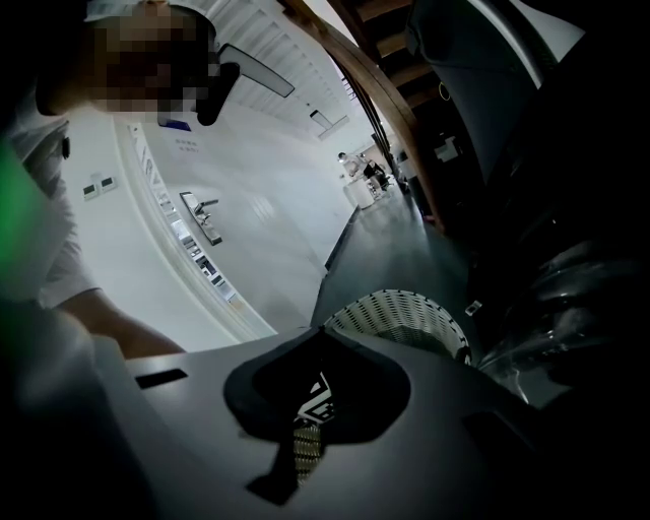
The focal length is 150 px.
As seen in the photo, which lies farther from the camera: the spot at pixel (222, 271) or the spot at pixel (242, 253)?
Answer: spot at pixel (242, 253)
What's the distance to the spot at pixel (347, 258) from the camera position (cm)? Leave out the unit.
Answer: 173.0
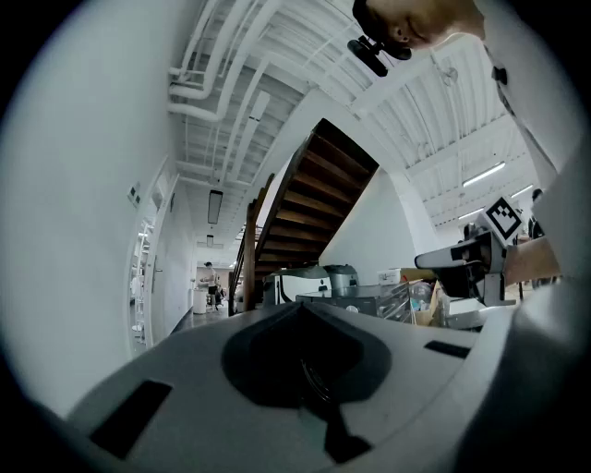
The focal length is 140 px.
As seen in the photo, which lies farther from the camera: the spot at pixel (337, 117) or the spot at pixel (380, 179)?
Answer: spot at pixel (380, 179)
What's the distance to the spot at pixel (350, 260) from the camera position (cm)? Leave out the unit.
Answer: 215.7
